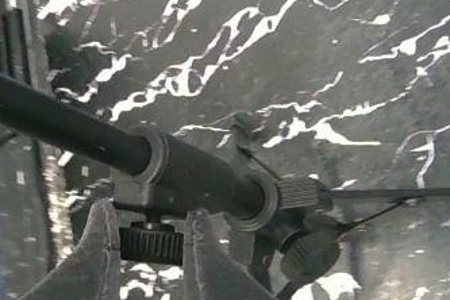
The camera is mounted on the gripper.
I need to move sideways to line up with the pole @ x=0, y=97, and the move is 3.0 cm left.
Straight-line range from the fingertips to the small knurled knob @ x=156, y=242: 1.5 cm.
